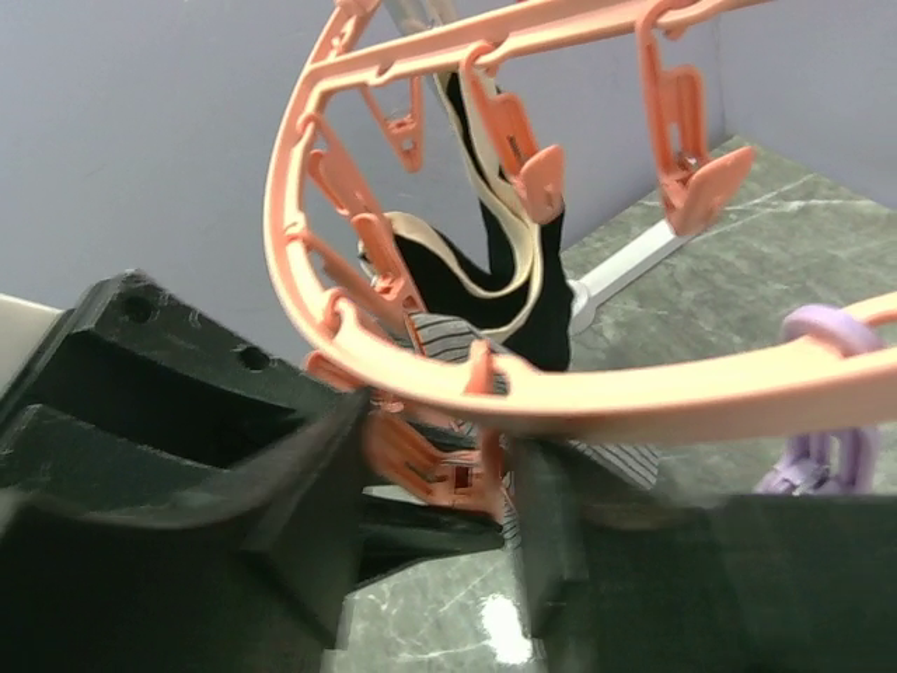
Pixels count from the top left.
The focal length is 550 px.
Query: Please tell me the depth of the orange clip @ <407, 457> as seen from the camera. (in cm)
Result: About 14.7 cm
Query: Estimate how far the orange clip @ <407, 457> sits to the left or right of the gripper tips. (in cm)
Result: Left 0.8 cm
